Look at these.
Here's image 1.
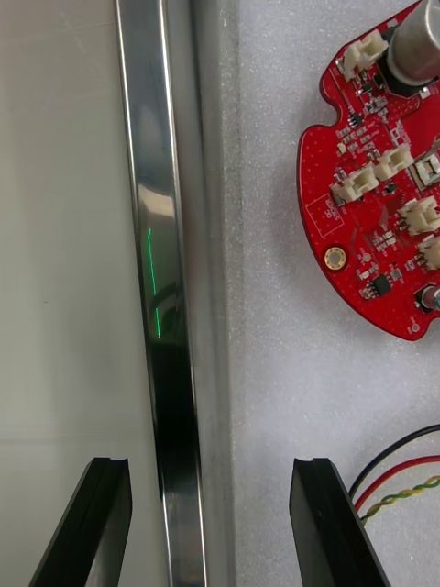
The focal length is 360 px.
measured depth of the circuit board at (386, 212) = 0.094 meters
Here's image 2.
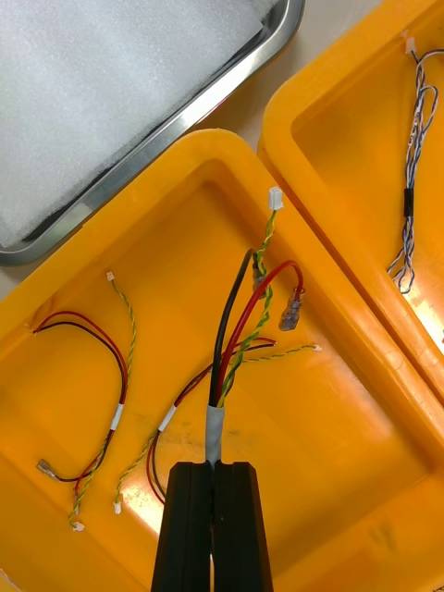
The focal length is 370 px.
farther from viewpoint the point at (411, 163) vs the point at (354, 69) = the point at (411, 163)
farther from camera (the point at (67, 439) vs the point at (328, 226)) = the point at (67, 439)
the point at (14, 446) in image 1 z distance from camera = 0.125 meters
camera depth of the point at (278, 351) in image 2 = 0.276 meters
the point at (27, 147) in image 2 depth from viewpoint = 0.237 meters
